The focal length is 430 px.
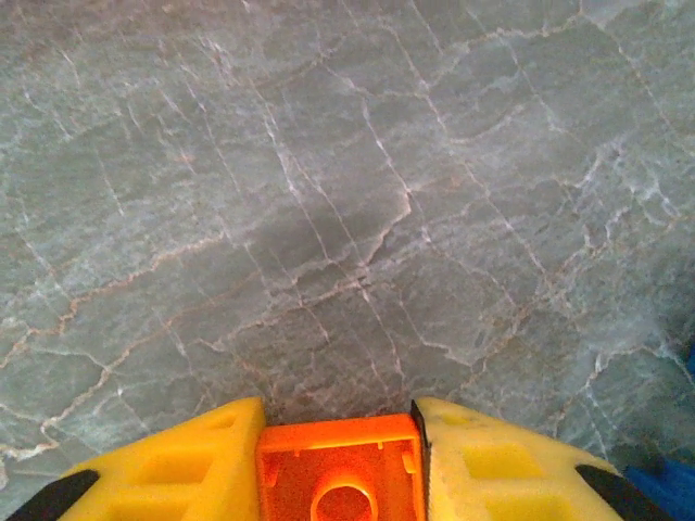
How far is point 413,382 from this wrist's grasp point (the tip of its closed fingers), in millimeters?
17

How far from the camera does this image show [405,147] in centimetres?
9.5

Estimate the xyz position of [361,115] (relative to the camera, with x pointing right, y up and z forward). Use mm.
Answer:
(4, 32, 95)

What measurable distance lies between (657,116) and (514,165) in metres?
0.04

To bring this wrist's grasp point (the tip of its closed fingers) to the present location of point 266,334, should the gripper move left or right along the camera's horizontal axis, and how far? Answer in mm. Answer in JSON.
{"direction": "left", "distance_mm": 18}

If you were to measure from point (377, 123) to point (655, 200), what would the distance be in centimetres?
6.7

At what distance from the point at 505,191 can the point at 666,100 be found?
0.142 ft

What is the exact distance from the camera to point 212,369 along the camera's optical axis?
9.4cm

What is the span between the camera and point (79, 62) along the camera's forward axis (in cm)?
9.2

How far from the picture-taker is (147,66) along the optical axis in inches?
3.64

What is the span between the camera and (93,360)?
93 mm

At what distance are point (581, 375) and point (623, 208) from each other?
0.04 m

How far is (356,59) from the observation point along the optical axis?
94 millimetres

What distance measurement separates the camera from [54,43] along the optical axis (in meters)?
0.09

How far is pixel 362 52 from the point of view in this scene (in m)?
0.09

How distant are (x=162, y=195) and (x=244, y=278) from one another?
0.03 metres

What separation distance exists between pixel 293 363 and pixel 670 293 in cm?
8.9

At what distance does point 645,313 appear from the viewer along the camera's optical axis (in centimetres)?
9.8

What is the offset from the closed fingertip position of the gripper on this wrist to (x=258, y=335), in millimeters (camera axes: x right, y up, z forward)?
(-20, 18, 1)

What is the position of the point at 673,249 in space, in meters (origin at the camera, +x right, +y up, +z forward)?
(0.077, 0.003, 0.098)

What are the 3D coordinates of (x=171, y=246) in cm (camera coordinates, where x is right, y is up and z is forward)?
(-3.8, 0.3, 9.3)
